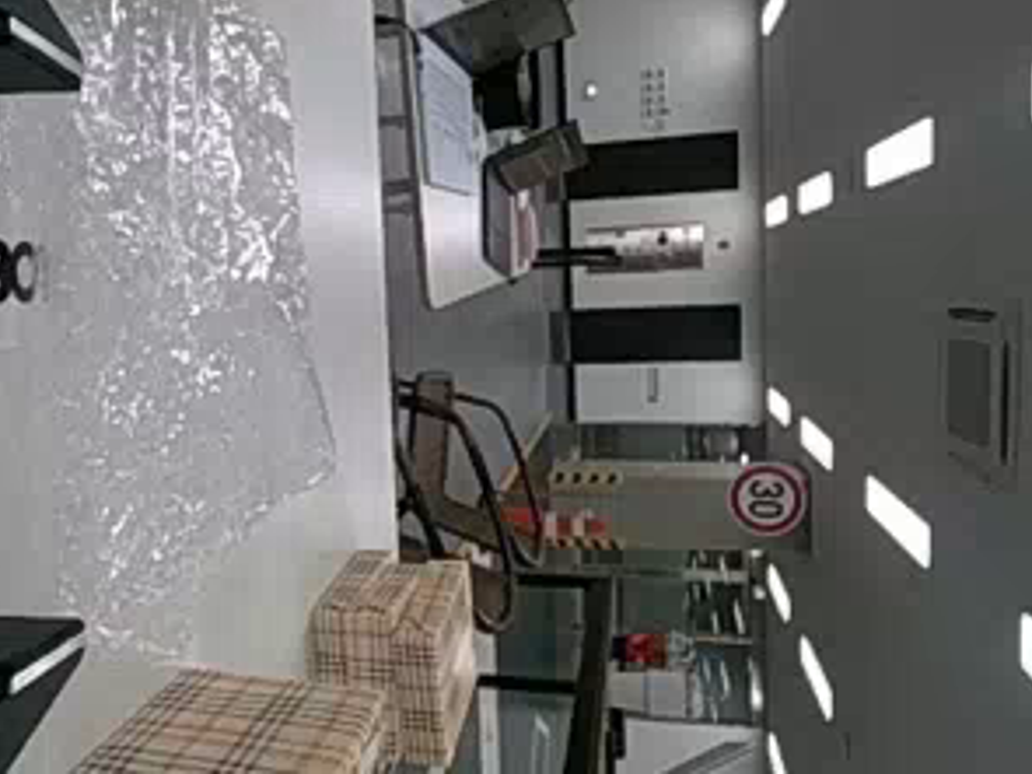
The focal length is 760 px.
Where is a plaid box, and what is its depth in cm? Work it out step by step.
Pixel: (225, 723)
Opposite edges: (131, 721), (383, 721)
Apparent span = 383 - 131 = 252 px
True span ~ 11.1 cm
Depth = focal length * true span / apparent span = 760 * 11.1 / 252 = 33.5 cm
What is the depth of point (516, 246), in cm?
203.4
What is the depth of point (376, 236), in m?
0.68
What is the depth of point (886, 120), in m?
5.05
